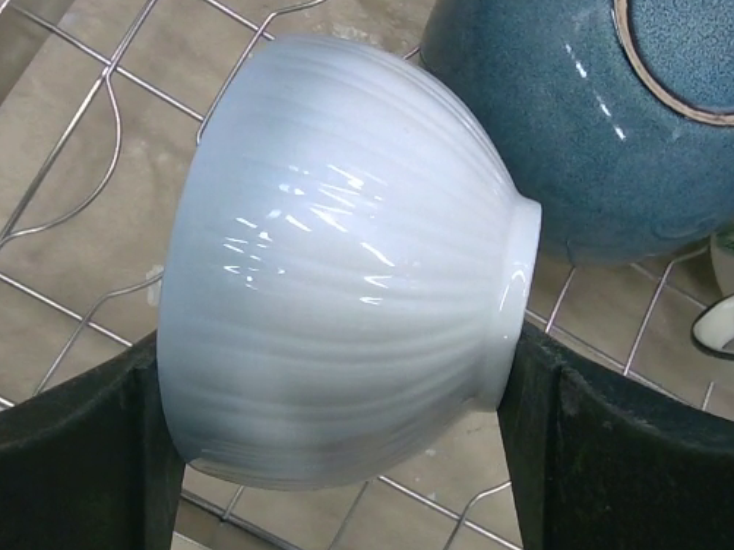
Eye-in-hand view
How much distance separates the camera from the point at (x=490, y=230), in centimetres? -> 11.4 centimetres
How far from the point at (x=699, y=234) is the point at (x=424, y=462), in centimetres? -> 14.7 centimetres
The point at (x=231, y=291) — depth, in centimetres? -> 9.7 centimetres
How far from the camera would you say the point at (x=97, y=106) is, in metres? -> 0.243 metres
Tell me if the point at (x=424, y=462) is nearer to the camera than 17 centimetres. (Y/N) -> N
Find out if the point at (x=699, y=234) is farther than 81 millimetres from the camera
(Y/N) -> Y
